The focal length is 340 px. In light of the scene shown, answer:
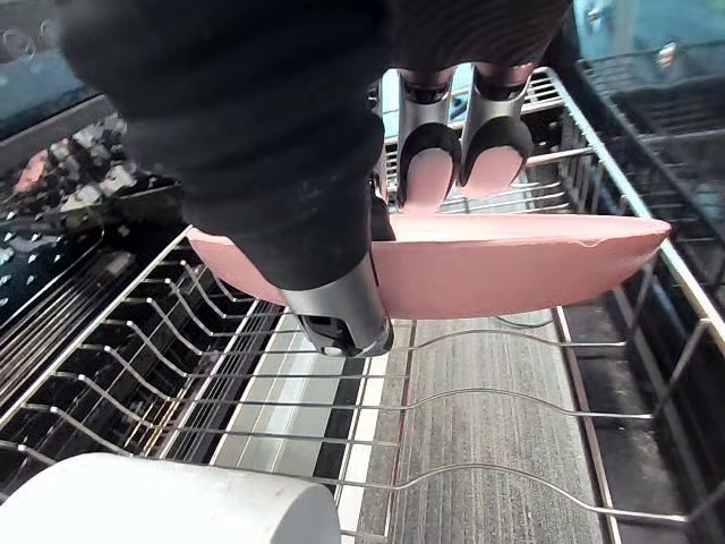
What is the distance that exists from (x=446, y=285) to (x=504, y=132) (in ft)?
0.246

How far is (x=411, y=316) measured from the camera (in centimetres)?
10.0

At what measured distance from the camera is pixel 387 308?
3.86 inches

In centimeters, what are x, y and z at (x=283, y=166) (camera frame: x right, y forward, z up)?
(-1.0, 5.0, 1.8)

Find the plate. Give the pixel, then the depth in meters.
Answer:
[511, 266], 0.085 meters

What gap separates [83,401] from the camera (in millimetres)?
213

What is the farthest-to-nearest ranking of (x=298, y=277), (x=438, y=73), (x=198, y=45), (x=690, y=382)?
1. (x=690, y=382)
2. (x=438, y=73)
3. (x=298, y=277)
4. (x=198, y=45)

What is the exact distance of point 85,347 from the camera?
21.0 cm

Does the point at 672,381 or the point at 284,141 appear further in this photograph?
the point at 672,381

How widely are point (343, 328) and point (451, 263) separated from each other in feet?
0.103

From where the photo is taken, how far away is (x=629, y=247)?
0.083 metres

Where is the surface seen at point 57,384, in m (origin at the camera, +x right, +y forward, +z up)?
(-0.172, 0.198, -0.057)

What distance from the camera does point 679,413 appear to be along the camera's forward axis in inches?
6.56

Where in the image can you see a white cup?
(158, 499)

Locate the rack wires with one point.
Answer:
[477,407]

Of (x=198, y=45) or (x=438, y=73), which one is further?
(x=438, y=73)

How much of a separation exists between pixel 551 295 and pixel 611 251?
0.017 metres

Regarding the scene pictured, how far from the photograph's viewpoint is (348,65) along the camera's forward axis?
0.044 m

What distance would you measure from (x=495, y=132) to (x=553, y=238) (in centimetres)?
6.7

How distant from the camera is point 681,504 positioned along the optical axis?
0.151 m
